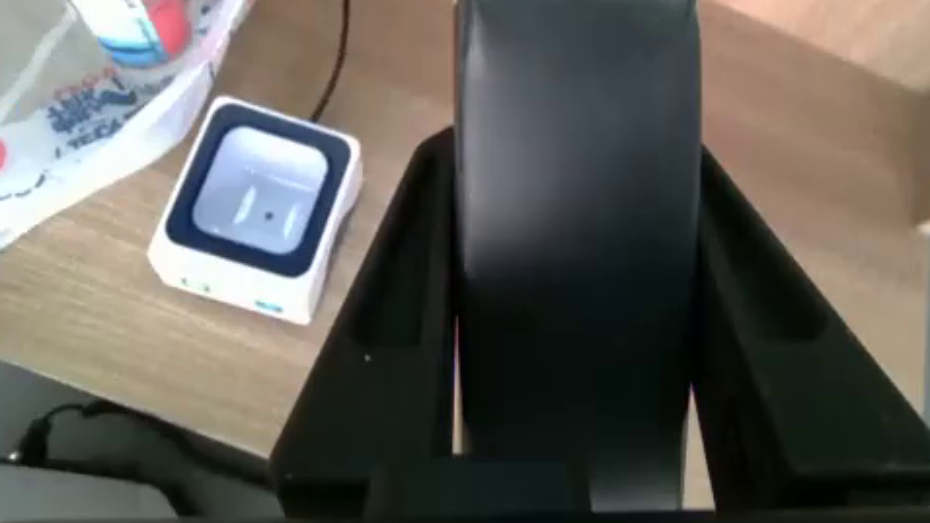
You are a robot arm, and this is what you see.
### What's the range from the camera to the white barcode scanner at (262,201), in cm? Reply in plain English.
The depth of the white barcode scanner at (262,201) is 38.4 centimeters.

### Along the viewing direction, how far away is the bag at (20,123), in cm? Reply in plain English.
The distance from the camera to the bag at (20,123) is 42.2 centimeters.

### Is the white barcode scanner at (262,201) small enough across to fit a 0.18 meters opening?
Yes.

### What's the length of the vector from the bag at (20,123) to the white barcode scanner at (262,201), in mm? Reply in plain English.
The Euclidean distance from the bag at (20,123) to the white barcode scanner at (262,201) measures 190 millimeters.

